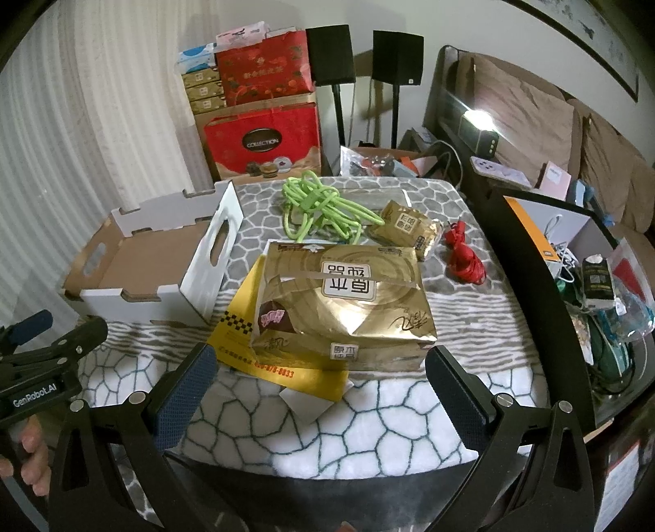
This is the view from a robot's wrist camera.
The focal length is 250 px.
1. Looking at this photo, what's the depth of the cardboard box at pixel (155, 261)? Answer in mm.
303 millimetres.
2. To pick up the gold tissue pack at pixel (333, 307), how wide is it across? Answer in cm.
12.5 centimetres.
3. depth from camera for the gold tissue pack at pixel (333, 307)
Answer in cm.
16.5 centimetres.
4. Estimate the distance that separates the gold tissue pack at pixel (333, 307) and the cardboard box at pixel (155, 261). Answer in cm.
28.2 centimetres.
